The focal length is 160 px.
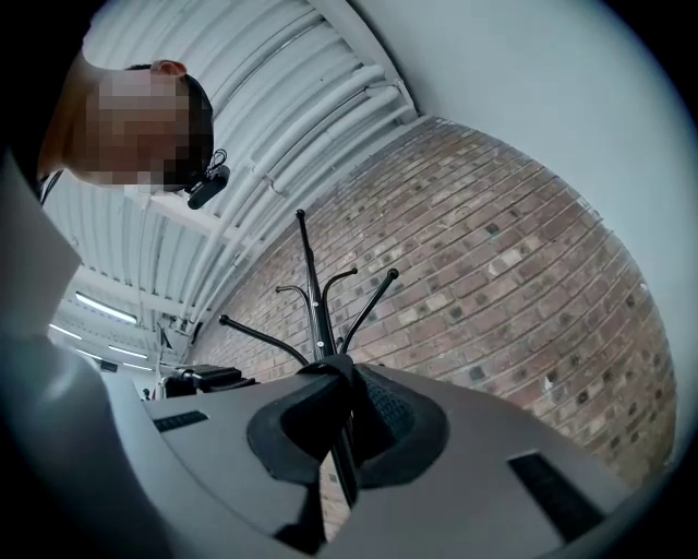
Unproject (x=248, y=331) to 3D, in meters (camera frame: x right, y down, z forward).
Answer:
(-0.198, 0.098, 0.277)

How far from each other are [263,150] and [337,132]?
646mm

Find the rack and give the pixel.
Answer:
(315, 292)

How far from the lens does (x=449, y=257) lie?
493 millimetres

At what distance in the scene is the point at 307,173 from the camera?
0.958 m

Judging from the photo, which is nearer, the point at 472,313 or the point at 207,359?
the point at 472,313

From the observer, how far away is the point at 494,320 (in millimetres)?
362

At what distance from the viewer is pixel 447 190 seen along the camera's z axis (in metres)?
0.569

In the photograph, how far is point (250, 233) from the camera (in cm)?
118.2

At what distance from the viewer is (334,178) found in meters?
1.082

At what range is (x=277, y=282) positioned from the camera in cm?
105.0

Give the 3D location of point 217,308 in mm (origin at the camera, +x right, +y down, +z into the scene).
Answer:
(-1795, 377, 1834)

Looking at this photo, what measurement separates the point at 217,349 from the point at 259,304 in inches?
40.23

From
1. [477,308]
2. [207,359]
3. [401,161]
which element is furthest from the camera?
[207,359]

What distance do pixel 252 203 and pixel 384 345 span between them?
4.930 ft

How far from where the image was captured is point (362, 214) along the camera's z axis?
80.0 cm

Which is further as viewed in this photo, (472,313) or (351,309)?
(351,309)

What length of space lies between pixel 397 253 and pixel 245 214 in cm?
144.0

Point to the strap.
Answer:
(339, 394)
